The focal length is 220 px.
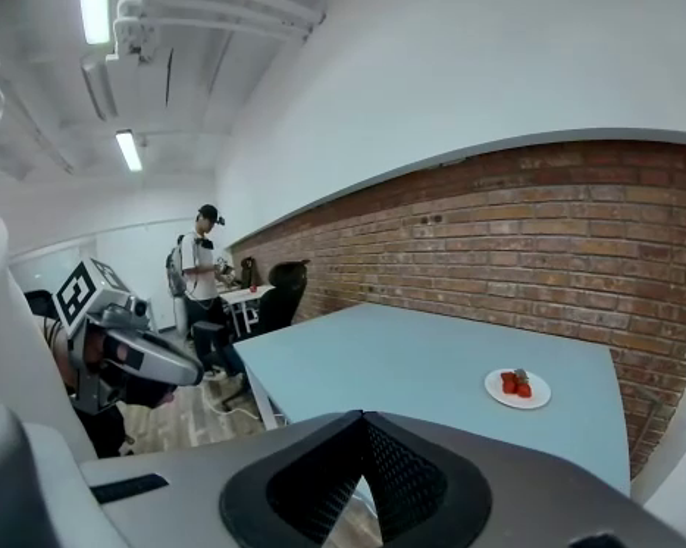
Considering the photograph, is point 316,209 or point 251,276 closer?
point 316,209

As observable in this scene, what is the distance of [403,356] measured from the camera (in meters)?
0.628

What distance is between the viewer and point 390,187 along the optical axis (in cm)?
109.7

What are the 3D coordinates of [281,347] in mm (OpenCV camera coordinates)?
(-236, 274, 796)

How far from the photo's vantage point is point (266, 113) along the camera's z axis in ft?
6.155

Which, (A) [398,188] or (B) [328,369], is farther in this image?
(A) [398,188]

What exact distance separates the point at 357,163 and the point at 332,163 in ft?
0.695

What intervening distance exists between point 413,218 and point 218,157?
4.161 m

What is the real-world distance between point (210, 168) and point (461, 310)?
16.519ft

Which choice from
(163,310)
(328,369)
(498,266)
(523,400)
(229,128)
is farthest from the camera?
(163,310)

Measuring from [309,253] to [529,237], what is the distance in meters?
1.511

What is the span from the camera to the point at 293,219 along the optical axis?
6.424 ft

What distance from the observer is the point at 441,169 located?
2.849 feet

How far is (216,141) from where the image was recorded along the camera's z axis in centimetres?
310.2

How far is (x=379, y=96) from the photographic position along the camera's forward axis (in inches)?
35.34

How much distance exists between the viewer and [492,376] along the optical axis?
428 mm

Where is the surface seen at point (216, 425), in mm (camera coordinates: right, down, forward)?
(-986, 1113, 1340)

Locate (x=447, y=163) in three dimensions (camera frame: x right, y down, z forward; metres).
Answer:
(0.430, -0.476, 0.840)

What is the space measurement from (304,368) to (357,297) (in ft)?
2.686

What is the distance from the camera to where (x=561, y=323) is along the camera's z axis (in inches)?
21.75

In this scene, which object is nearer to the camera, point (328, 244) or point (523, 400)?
point (523, 400)

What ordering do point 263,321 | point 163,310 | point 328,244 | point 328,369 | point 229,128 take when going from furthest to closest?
1. point 163,310
2. point 229,128
3. point 328,244
4. point 263,321
5. point 328,369

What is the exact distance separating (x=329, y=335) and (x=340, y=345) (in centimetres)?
11.3
